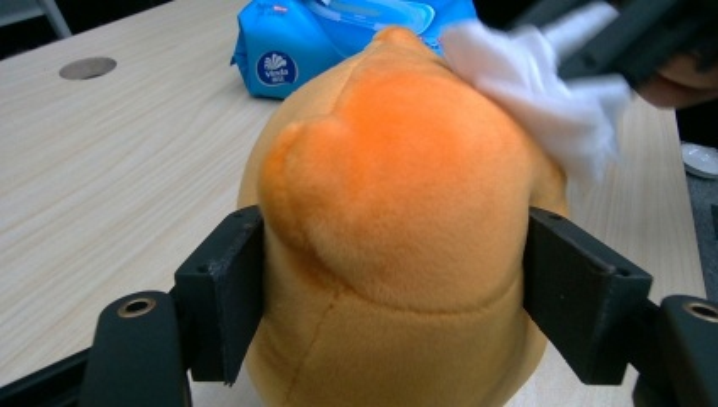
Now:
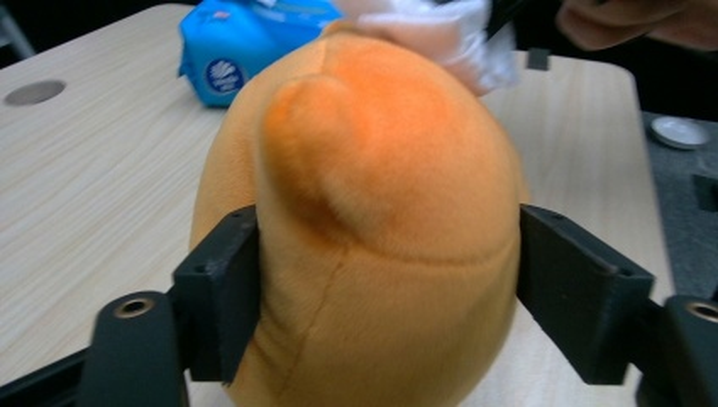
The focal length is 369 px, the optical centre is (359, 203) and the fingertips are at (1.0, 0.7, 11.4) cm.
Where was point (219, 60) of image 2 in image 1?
[273, 52]
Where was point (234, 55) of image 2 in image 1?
[288, 49]
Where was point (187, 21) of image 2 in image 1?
[245, 12]
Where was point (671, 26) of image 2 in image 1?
out of view
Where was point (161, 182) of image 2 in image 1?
[211, 165]
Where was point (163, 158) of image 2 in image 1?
[213, 142]
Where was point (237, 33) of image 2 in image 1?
[294, 28]
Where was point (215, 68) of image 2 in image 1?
[268, 60]
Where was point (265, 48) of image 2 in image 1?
[319, 45]
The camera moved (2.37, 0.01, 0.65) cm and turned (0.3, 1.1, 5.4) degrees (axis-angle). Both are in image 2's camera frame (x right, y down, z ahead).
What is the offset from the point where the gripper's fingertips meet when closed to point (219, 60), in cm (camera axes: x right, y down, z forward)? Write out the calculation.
Match in image 1: (273, 52)
Lens distortion: small
Corrected for the turn = (273, 52) rotated by (-0.3, -1.1, -5.4) degrees = (252, 63)
Parallax in x = 252 - 219 = 33 px
Pixels from centre = 252 - 359 = -107 px
Depth = (focal length * move right - pixels from centre * move ahead) / parallax = (369 * 2.37 - (-107) * 0.65) / 33 = (874.53 - (-69.55)) / 33 = 944.08 / 33 = 28.6 cm
Right of the camera = (x - centre x) * depth / focal length = (219 - 359) * 28.6 / 369 = -10.9 cm
Down from the camera = (y - centre y) * depth / focal length = (60 - 203) * 28.6 / 369 = -11.1 cm
From the fingertips = (right, down, depth) - fingertips = (-10.9, -11.1, 28.6) - (1.0, 0.7, 11.4) = (-11.9, -11.8, 17.2) cm
Is that point where the fingertips would close? no
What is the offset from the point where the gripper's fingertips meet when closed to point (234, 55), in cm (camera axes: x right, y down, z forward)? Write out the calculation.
Match in image 1: (288, 49)
Lens distortion: small
Corrected for the turn = (288, 49) rotated by (-0.3, -1.1, -5.4) degrees = (267, 58)
Parallax in x = 267 - 234 = 33 px
Pixels from centre = 267 - 359 = -92 px
Depth = (focal length * move right - pixels from centre * move ahead) / parallax = (369 * 2.37 - (-92) * 0.65) / 33 = (874.53 - (-59.8)) / 33 = 934.33 / 33 = 28.3 cm
Right of the camera = (x - centre x) * depth / focal length = (234 - 359) * 28.3 / 369 = -9.6 cm
Down from the camera = (y - centre y) * depth / focal length = (55 - 203) * 28.3 / 369 = -11.4 cm
From the fingertips = (right, down, depth) - fingertips = (-9.6, -11.4, 28.3) - (1.0, 0.7, 11.4) = (-10.6, -12.1, 16.9) cm
Is that point where the fingertips would close? no
